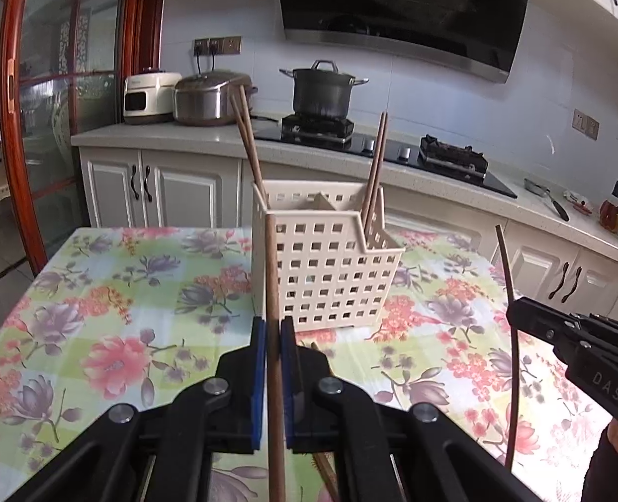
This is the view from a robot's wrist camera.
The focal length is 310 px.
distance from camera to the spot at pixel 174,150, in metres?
~0.817 m

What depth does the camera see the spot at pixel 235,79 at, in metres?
~0.990 m

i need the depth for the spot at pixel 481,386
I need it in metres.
~0.286 m

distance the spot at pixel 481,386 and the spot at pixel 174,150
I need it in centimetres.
~91.8 cm

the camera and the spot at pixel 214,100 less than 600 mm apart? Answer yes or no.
No

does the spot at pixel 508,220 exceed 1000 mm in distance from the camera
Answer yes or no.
No

